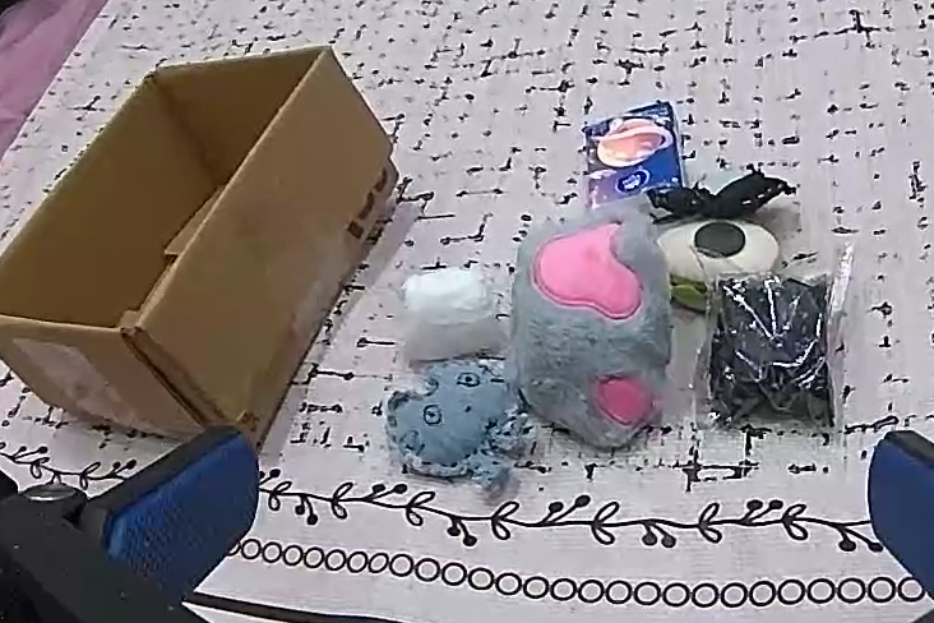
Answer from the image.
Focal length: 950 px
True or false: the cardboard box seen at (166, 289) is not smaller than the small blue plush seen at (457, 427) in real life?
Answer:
true
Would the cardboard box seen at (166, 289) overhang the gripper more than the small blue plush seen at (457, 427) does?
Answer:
yes
